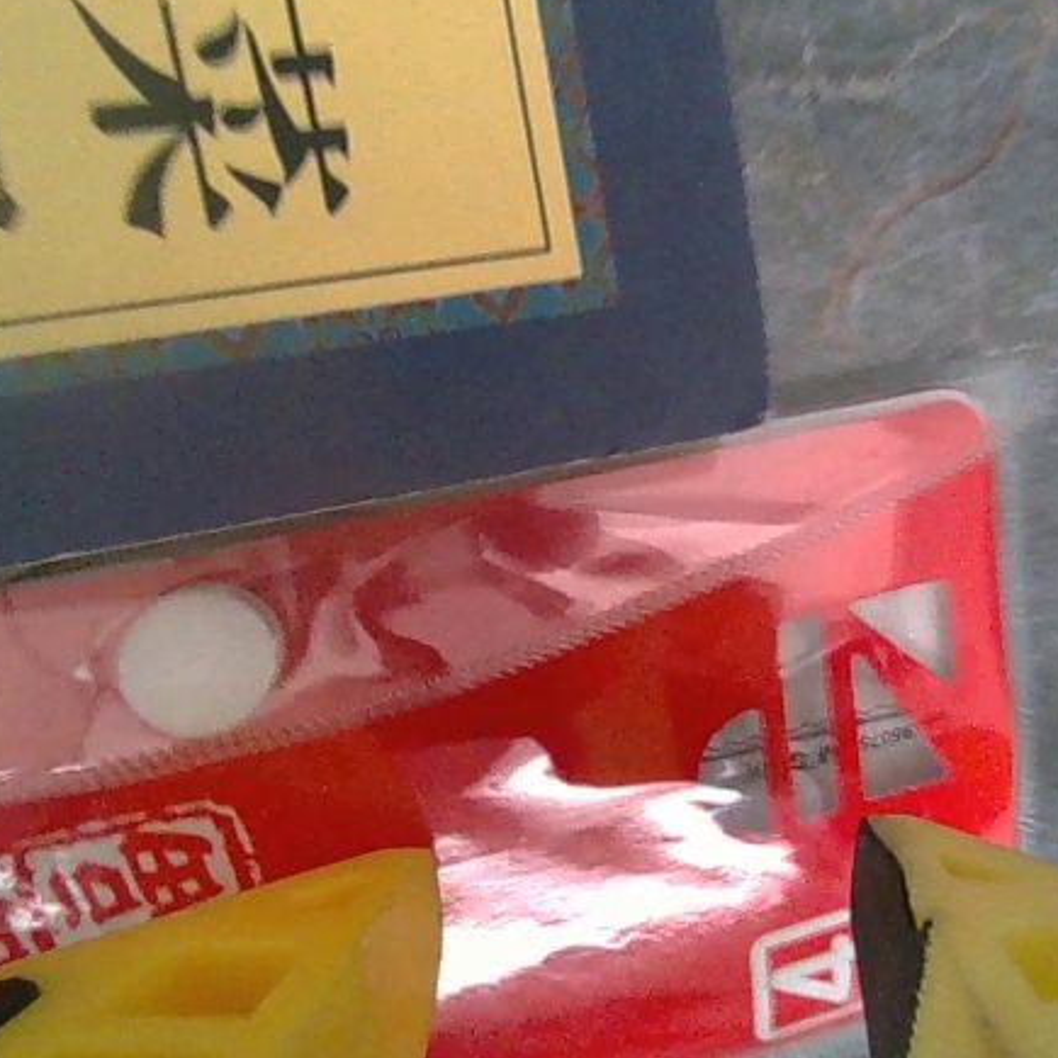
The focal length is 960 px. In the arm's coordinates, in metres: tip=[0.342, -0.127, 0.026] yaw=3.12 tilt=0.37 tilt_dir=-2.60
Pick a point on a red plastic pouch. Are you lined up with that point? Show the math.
Red plastic pouch: at (597, 733)
Where the gripper would land: (625, 833)
Error right in the picture ≈ -0.002 m
Error up in the picture ≈ 0.012 m
Picture right, in the arm's axes = (cos(yaw), sin(yaw)) = (cos(3.12), sin(3.12)) = (-1.000, 0.022)
Picture up, in the arm's axes = (-sin(yaw), cos(yaw)) = (-0.022, -1.000)
Move = error right · picture right + error up · picture up = -0.002 · (-1.000, 0.022) + 0.012 · (-0.022, -1.000) = (0.002, -0.012) m
Goal = tip + move = (0.342, -0.127) + (0.002, -0.012) = (0.344, -0.139) m
Length of the move = √(0.002² + (-0.012)²) = 0.012 m
Lined up (within 0.02 m)? 0.012 < 0.02, so yes
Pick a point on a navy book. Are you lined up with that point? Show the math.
Navy book: at (645, 246)
Where the gripper would land: (625, 833)
Error right in the picture ≈ 0.001 m
Error up in the picture ≈ 0.059 m
Picture right, in the arm's axes = (cos(yaw), sin(yaw)) = (cos(3.12), sin(3.12)) = (-1.000, 0.022)
Picture up, in the arm's axes = (-sin(yaw), cos(yaw)) = (-0.022, -1.000)
Move = error right · picture right + error up · picture up = 0.001 · (-1.000, 0.022) + 0.059 · (-0.022, -1.000) = (-0.002, -0.059) m
Goal = tip + move = (0.342, -0.127) + (-0.002, -0.059) = (0.340, -0.186) m
Length of the move = √((-0.002)² + (-0.059)²) = 0.059 m
Lined up (within 0.02 m)? 0.059 ≥ 0.02, so no
